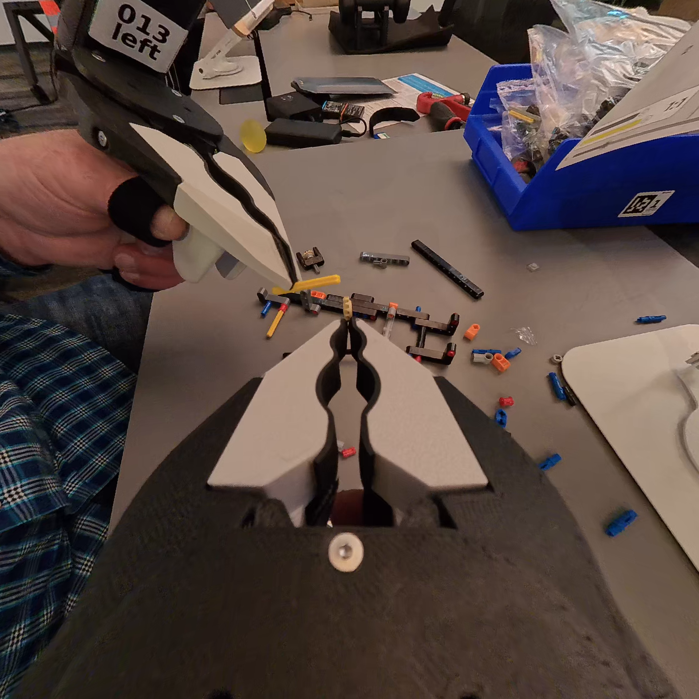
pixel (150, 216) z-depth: 15 cm
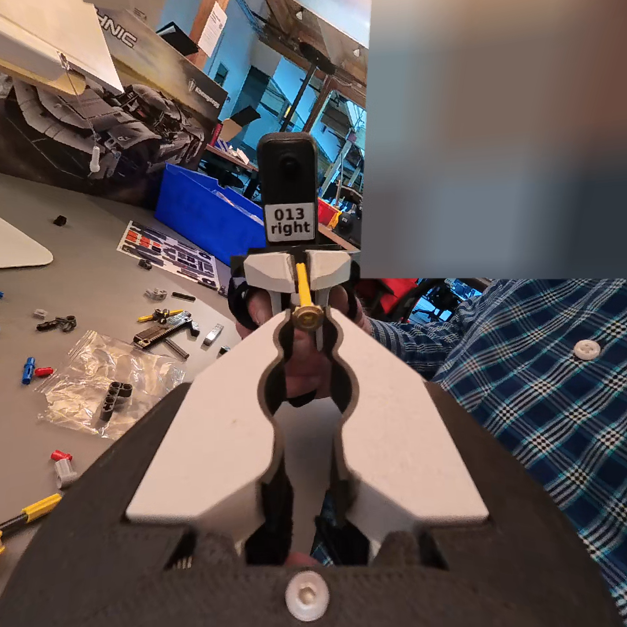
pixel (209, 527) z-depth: 6 cm
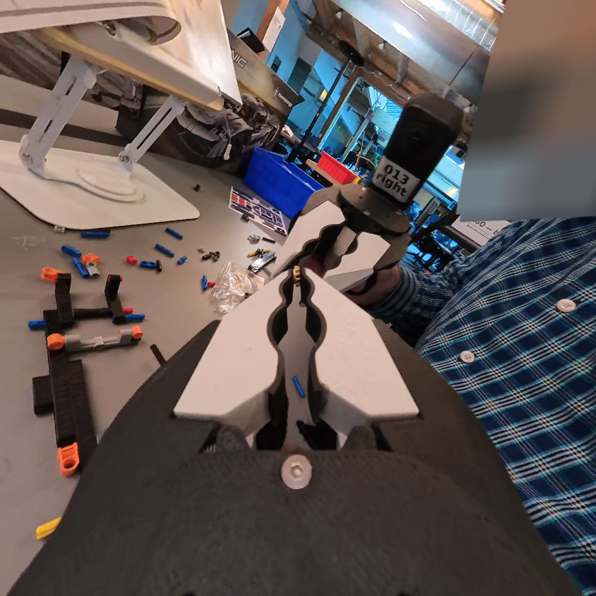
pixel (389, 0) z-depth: 314 cm
